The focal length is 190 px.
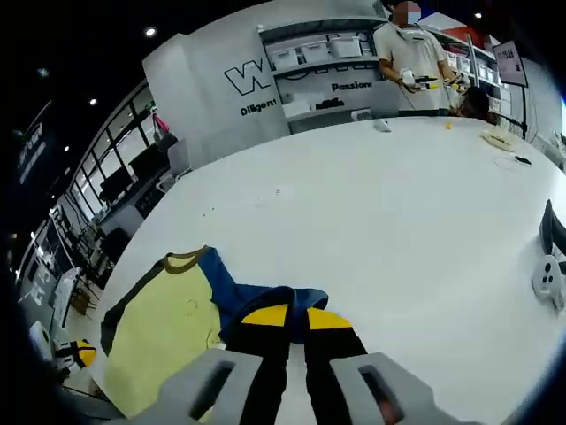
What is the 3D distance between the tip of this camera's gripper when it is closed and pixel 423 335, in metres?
0.161

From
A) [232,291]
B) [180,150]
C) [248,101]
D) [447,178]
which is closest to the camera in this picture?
[232,291]

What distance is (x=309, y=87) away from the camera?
2.016 meters

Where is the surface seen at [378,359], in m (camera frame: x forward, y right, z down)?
(0.049, 0.030, 0.050)

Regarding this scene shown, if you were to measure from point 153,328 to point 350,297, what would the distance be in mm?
361

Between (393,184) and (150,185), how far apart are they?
251.4cm

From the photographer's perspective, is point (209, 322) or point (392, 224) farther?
point (392, 224)

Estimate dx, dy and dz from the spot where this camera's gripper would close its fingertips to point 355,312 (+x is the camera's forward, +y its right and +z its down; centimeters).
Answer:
(7.6, 6.5, 5.8)

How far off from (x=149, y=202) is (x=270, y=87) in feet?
6.978

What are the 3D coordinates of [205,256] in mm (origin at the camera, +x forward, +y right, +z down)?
(355, -185, 72)

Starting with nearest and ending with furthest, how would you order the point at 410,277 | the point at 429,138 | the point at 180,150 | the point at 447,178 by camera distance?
1. the point at 410,277
2. the point at 447,178
3. the point at 429,138
4. the point at 180,150

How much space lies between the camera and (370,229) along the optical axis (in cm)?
30.0

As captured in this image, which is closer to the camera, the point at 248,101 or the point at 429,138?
the point at 429,138

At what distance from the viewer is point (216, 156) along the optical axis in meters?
1.105

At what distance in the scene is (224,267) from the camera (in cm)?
31.2

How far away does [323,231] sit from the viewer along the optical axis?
329 mm

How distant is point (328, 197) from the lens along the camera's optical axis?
403mm

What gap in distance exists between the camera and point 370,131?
69.8 centimetres

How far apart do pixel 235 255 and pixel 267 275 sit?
9.1cm

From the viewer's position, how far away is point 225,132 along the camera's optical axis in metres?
1.046

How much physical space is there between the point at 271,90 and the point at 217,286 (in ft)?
8.365

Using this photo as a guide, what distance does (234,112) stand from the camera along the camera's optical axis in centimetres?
216.2

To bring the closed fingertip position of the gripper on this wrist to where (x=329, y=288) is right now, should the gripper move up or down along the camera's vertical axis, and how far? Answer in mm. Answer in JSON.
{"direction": "down", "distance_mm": 36}

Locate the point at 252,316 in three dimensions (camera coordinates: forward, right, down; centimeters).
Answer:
(8.9, -2.2, 5.0)

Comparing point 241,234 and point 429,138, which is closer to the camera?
point 241,234

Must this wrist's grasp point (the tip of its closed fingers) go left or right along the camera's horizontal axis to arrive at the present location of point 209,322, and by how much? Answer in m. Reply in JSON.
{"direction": "left", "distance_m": 0.141}

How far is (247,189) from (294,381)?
501mm
